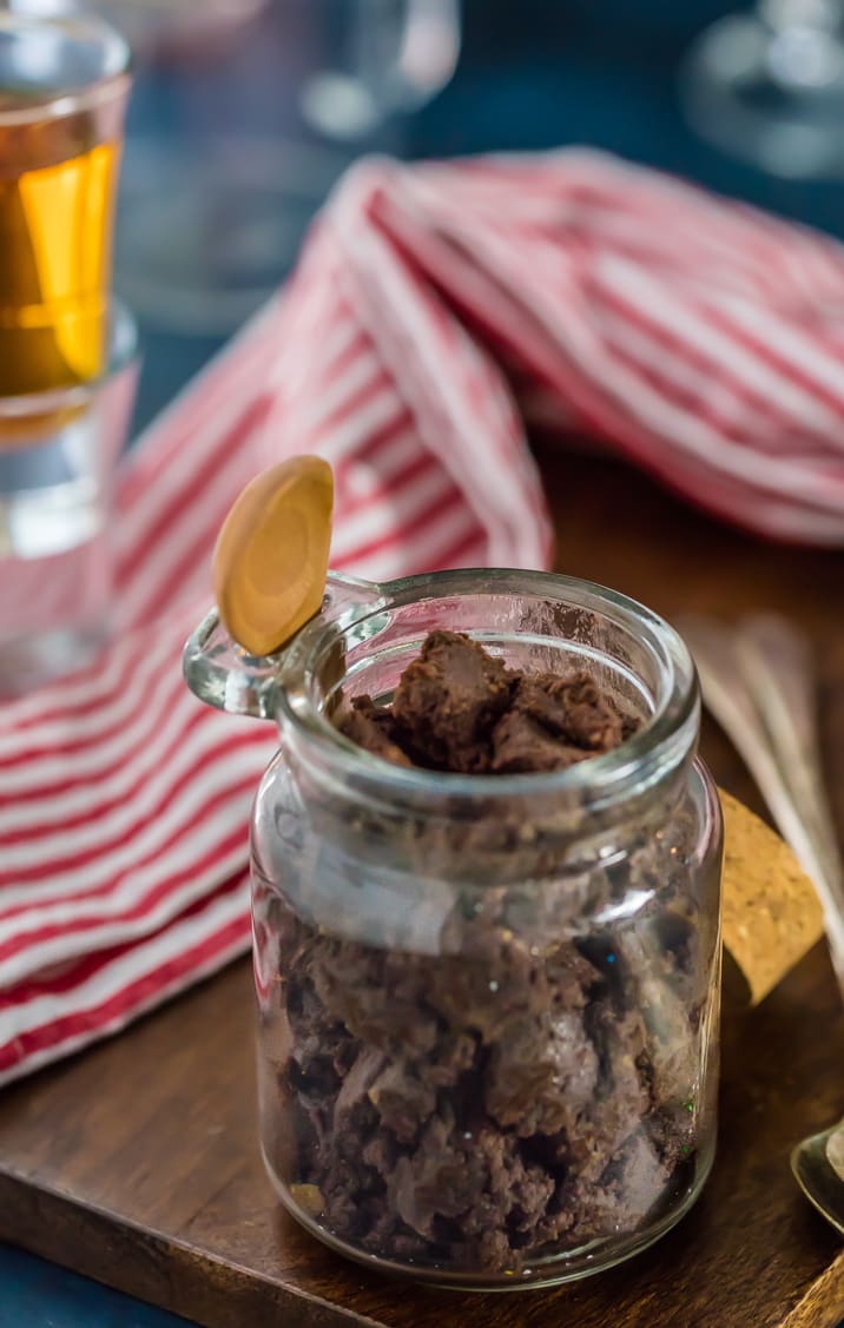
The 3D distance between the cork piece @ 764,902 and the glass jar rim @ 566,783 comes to ten centimetres.
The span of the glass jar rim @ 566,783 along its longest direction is six centimetres.
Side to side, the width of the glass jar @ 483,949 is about seven centimetres.
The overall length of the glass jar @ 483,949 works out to eleven centimetres.
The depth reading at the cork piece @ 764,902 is forty-nine centimetres.
